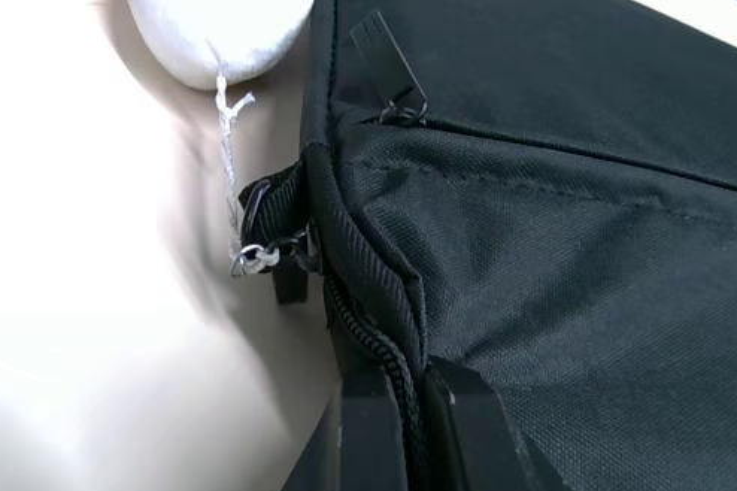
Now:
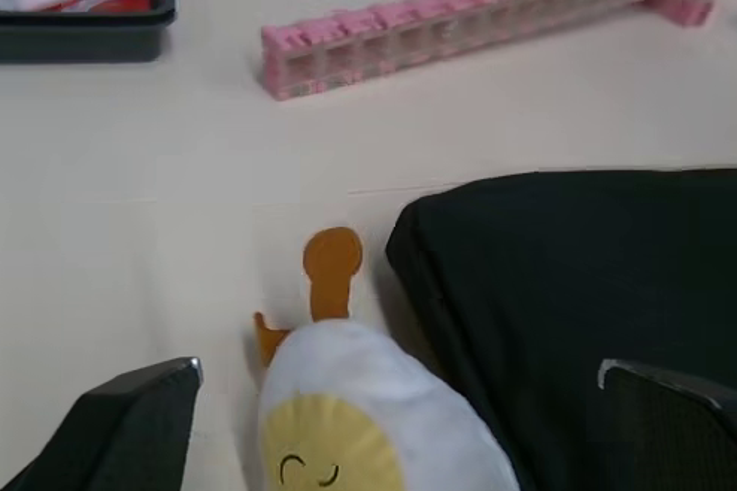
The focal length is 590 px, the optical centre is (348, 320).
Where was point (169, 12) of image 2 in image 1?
out of view
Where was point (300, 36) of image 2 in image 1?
out of view
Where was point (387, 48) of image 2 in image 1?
out of view
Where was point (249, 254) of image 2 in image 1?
out of view
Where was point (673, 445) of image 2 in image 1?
on the gripper
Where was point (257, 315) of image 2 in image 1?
out of view
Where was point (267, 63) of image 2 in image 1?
out of view
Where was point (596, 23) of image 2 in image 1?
out of view
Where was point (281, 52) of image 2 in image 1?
out of view
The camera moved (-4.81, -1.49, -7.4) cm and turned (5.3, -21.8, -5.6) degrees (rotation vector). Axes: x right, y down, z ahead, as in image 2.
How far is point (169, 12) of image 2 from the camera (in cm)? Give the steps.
Same point in image 1: out of view, so can't triangulate
Estimated depth ≈ 32.4 cm
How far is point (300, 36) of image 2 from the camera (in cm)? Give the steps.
Same point in image 1: out of view, so can't triangulate
Estimated depth ≈ 31.5 cm
